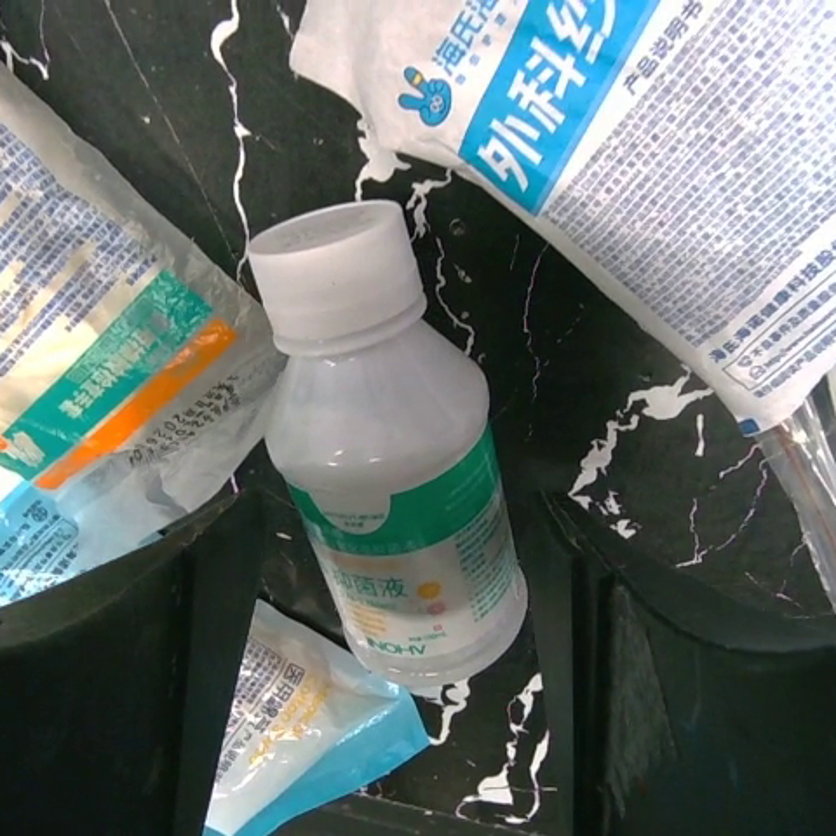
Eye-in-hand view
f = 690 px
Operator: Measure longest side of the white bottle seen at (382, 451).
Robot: roughly 98 mm
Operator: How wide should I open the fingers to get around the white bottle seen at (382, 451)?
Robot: roughly 40 mm
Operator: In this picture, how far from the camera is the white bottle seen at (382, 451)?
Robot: roughly 120 mm
